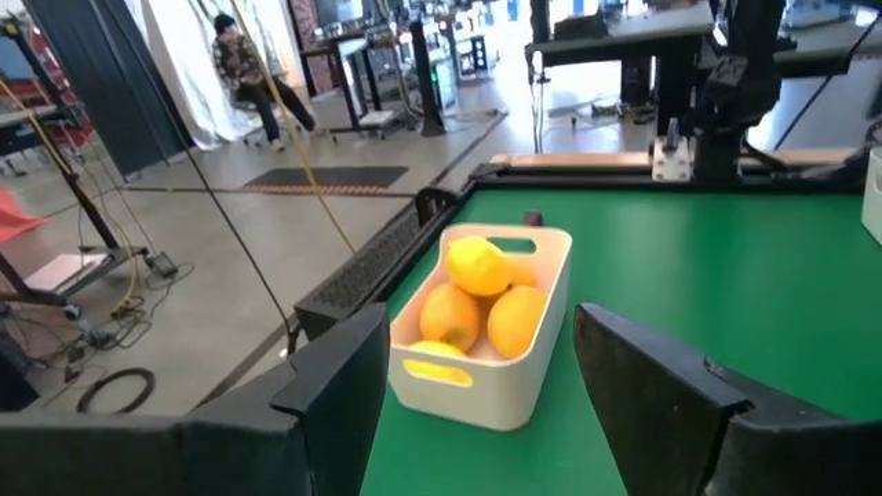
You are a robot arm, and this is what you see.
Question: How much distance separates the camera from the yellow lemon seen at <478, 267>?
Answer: About 40.6 centimetres

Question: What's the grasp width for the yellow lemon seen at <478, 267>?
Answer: About 6.7 centimetres

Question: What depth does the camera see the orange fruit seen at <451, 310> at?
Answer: About 40.8 centimetres

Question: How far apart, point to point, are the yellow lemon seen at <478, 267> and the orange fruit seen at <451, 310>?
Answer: About 4.6 centimetres

